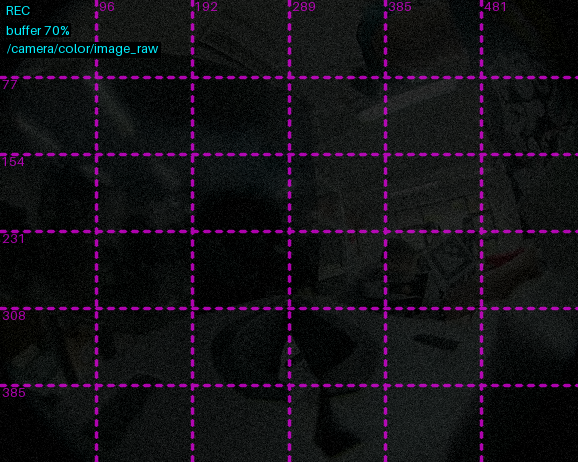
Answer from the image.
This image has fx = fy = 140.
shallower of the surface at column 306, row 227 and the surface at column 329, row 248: surface at column 306, row 227
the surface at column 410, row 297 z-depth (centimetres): 16
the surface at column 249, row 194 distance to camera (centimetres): 28
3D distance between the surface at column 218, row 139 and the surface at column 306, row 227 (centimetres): 30
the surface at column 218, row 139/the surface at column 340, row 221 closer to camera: surface at column 218, row 139
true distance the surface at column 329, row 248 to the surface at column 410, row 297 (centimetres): 142
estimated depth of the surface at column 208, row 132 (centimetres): 24
